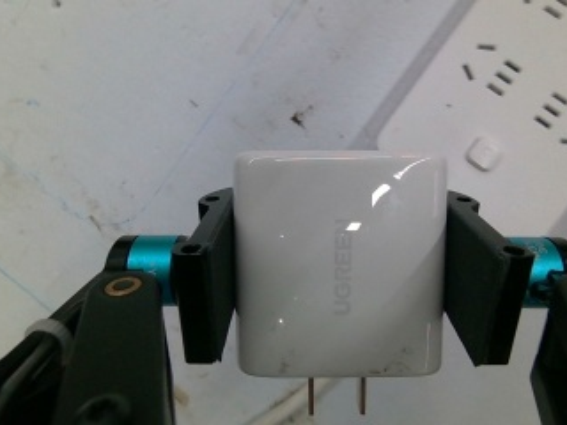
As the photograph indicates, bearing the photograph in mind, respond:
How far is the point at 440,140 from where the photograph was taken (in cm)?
16.9

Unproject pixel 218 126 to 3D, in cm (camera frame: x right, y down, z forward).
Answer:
(-3.5, -4.7, 21.2)

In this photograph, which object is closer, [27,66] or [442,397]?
[442,397]

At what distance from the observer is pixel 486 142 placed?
0.167 metres

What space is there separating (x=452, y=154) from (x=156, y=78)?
16.1 cm

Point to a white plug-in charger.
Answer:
(337,264)

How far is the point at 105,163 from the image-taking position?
21.9 cm

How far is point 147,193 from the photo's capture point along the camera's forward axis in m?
0.216

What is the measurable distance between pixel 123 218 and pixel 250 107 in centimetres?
9.4

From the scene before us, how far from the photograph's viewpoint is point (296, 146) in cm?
20.6

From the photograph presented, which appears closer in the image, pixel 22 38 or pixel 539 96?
pixel 539 96

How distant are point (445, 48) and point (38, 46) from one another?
0.727 feet

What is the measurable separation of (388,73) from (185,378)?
198mm

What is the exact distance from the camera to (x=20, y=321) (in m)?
0.224

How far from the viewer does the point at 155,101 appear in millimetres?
216

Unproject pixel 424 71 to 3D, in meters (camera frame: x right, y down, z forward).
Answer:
(0.064, -0.064, 0.171)

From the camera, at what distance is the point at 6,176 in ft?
0.741

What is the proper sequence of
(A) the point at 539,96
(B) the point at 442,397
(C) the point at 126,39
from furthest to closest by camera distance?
(C) the point at 126,39, (B) the point at 442,397, (A) the point at 539,96
